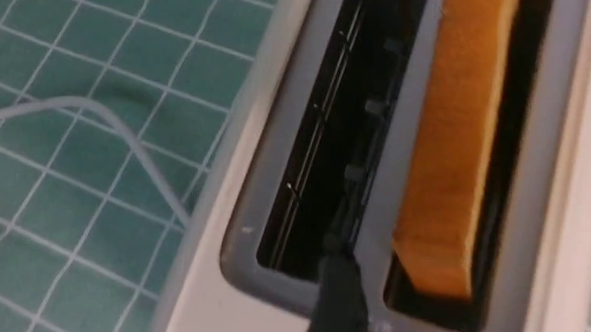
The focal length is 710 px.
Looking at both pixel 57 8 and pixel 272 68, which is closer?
pixel 272 68

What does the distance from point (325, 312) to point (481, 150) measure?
0.10m

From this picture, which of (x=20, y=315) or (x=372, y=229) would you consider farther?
(x=20, y=315)

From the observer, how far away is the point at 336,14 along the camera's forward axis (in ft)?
0.86

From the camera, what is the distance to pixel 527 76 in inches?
9.53

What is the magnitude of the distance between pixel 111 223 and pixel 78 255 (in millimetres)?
28

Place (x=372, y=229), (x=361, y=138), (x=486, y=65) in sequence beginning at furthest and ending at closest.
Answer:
(x=361, y=138)
(x=372, y=229)
(x=486, y=65)

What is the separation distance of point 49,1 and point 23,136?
0.11 metres

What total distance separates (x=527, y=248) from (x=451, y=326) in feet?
0.11

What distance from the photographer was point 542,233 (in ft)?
0.72

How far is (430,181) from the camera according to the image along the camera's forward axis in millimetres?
185

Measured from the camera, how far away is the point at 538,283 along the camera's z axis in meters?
0.21

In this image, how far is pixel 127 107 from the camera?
0.47 m

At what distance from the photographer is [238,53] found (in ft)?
1.53

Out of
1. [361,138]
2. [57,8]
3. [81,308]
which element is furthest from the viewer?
[57,8]

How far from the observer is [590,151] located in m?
0.23

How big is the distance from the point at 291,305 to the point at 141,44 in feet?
1.02

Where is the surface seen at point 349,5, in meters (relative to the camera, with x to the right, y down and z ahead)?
(0.020, -0.061, 0.268)

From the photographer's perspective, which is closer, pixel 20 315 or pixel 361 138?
pixel 361 138

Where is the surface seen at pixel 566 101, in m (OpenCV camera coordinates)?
(0.088, -0.021, 0.237)

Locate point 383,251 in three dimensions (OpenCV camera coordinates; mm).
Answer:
(27, 26, 222)

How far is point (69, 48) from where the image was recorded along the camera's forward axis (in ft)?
1.65
